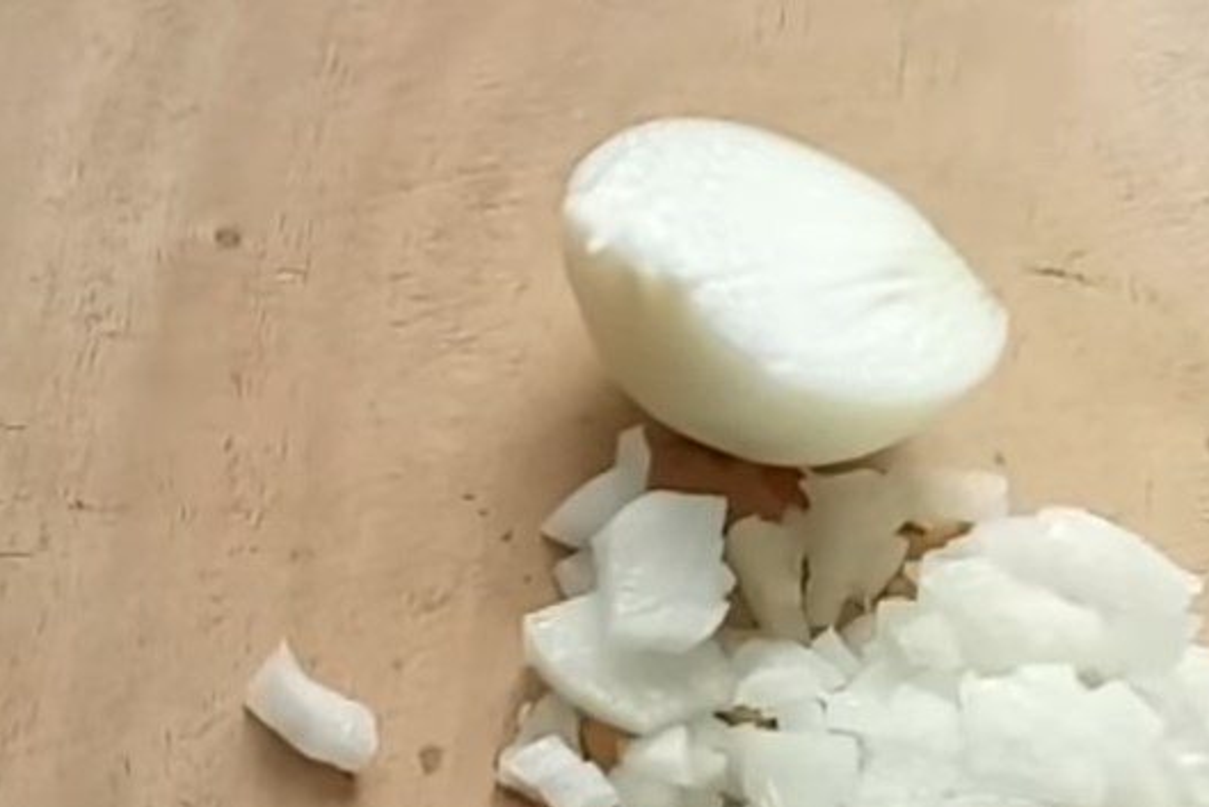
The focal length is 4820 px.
Teleop here, how wide is the peeled white onion at [769, 293] so I can set the jaws? Tell me briefly.
=> The peeled white onion at [769, 293] is roughly 0.047 m across.
how long the peeled white onion at [769, 293] in real life
Tell me briefly.
=> The maximum extent of the peeled white onion at [769, 293] is roughly 0.067 m.
The length of the onion slice at [311, 714] is what? Tell me briefly.
=> At full length, the onion slice at [311, 714] measures close to 0.021 m.
Measured side to side, is the onion slice at [311, 714] larger than 0.025 m?
=> No.
Range to the onion slice at [311, 714]? Tell me briefly.
=> The camera is separated from the onion slice at [311, 714] by 0.688 m.
